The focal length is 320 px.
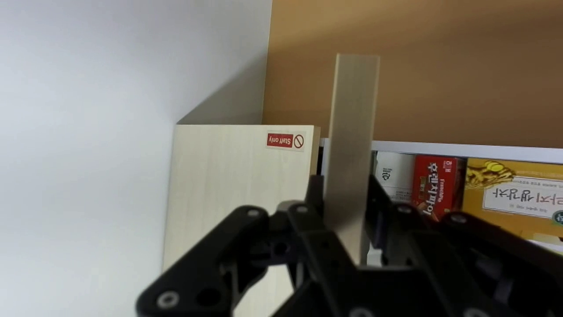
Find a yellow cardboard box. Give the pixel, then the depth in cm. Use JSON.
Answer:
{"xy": [514, 198], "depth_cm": 38.8}

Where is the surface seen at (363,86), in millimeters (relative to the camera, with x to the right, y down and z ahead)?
(35, -32, 140)

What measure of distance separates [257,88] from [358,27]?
40.3 cm

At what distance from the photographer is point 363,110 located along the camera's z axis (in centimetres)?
14.0

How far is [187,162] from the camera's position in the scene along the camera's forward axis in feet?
2.797

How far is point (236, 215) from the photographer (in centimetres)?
12.0

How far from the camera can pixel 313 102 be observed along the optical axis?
968 millimetres

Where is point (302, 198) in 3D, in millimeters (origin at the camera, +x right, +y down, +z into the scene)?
(32, 64, 530)

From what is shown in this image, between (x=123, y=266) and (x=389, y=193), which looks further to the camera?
(x=123, y=266)

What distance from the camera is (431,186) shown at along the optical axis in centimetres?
46.3

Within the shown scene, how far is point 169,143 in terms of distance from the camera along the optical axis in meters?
0.913

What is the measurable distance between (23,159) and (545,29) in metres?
1.040

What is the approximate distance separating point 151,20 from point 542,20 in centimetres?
85.3

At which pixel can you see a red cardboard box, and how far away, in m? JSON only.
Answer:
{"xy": [433, 185], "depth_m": 0.461}

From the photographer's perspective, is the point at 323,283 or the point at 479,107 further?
the point at 479,107

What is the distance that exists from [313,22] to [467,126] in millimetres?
554

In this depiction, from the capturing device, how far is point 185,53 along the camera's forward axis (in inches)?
36.05

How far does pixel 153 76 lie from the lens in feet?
2.814

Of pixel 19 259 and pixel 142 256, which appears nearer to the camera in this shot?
pixel 19 259
